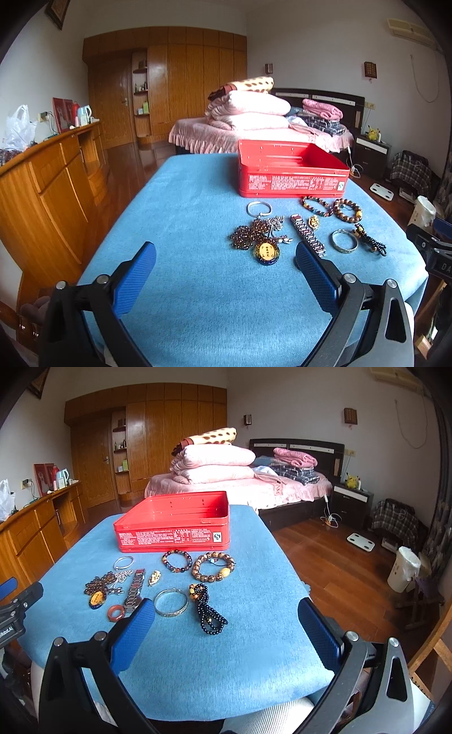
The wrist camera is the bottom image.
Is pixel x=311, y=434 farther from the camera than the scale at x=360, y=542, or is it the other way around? pixel x=311, y=434
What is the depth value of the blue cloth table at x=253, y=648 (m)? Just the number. 0.16
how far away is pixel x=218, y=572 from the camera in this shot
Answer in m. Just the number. 0.28
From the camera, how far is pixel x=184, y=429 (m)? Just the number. 2.86
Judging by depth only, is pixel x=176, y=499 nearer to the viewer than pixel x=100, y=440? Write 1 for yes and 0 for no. 1
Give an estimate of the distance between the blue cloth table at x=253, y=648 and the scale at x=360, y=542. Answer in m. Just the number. 1.78
